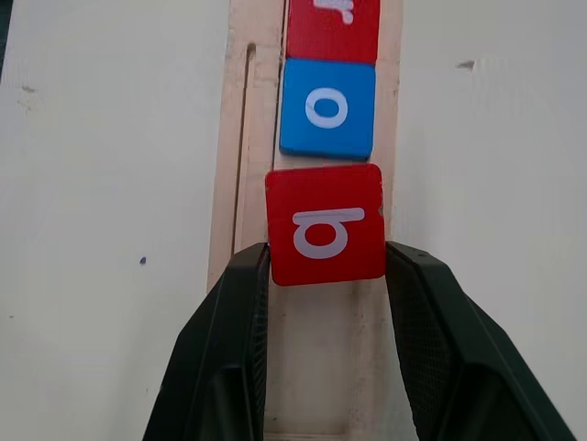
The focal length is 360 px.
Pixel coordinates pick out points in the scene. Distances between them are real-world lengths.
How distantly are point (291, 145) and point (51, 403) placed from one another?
12.4 cm

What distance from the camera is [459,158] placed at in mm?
141

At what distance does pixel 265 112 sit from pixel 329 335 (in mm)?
77

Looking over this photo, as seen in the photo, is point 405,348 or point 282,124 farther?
point 282,124

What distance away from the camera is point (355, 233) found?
3.82 inches

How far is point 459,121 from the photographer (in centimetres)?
14.1

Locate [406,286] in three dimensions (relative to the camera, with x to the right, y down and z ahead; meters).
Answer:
(0.027, 0.015, 0.083)

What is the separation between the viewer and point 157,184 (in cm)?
13.2

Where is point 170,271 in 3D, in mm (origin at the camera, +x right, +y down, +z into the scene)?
(-43, 18, 132)

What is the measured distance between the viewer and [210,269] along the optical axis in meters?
0.130

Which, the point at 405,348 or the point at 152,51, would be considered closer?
the point at 405,348

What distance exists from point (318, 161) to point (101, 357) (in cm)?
10.4

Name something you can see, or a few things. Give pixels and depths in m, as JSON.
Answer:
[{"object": "tray", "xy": [321, 368], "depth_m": 0.115}]

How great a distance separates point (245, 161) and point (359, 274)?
0.187 ft

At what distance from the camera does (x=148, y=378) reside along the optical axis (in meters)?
0.130

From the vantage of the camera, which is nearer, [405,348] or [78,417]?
[405,348]

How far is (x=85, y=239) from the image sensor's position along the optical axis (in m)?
0.131

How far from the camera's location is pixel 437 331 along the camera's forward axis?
2.56 inches
